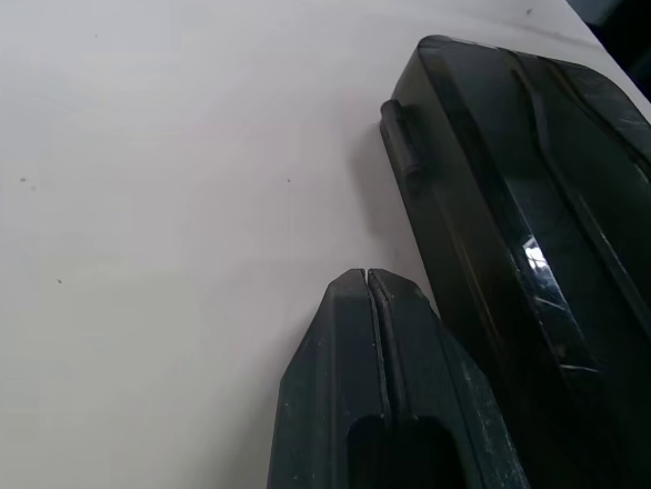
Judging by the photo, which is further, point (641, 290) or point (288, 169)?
point (288, 169)

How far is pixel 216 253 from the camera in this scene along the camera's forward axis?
0.324ft

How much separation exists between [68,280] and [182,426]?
0.038 m

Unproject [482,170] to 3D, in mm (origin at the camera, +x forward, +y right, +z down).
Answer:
(96, 34, -16)

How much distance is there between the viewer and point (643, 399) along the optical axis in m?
0.071

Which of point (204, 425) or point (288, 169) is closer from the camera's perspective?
point (204, 425)

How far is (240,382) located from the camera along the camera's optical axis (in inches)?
3.31

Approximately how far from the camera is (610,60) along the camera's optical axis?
0.243m

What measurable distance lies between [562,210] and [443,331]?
0.141 ft

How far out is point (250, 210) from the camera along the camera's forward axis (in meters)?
0.108

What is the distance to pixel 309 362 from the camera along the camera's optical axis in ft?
0.214

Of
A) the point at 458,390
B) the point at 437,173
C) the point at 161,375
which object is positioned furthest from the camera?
the point at 437,173

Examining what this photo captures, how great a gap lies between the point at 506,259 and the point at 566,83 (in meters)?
0.081

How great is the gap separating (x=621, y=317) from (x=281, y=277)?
0.068 meters

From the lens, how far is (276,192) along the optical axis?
114 mm

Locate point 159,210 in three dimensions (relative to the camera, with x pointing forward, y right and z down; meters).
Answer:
(0.101, -0.039, -0.008)

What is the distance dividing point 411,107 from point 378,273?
0.177 feet

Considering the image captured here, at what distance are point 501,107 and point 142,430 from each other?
11.0 centimetres

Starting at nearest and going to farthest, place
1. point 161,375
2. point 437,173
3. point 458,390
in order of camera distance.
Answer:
point 458,390 < point 161,375 < point 437,173

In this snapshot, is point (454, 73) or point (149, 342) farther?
point (454, 73)

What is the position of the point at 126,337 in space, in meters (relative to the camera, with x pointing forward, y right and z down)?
(0.084, -0.039, 0.018)

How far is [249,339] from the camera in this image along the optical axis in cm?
9.0

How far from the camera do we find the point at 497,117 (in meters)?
0.109
